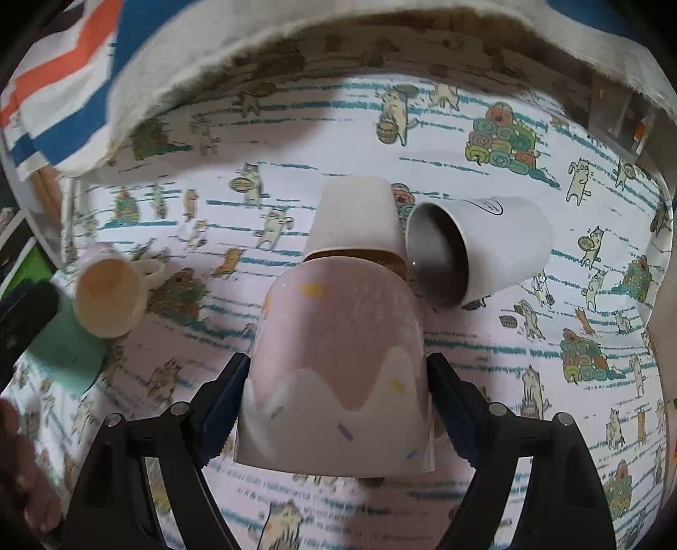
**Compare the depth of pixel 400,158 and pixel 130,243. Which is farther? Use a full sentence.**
Of pixel 400,158 and pixel 130,243, the more remote from the camera is pixel 130,243.

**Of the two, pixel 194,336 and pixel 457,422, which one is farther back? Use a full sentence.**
In this photo, of pixel 194,336 and pixel 457,422, the more distant one is pixel 194,336.

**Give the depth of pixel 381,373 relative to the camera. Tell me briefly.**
The z-distance from the camera to pixel 381,373 is 8.0 cm.

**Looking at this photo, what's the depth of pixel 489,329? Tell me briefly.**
Looking through the camera, pixel 489,329 is about 18.1 cm away.

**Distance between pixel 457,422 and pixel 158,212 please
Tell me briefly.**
The distance from pixel 457,422 to pixel 158,212 is 39.7 cm.

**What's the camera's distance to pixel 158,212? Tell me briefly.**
The picture puts pixel 158,212 at a depth of 29.3 cm.

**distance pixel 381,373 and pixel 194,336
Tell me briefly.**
Going straight from pixel 381,373 to pixel 194,336 covers 17.4 cm.

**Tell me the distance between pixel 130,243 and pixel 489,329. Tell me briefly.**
As the crow flies, pixel 130,243 to pixel 489,329 is 46.5 cm.

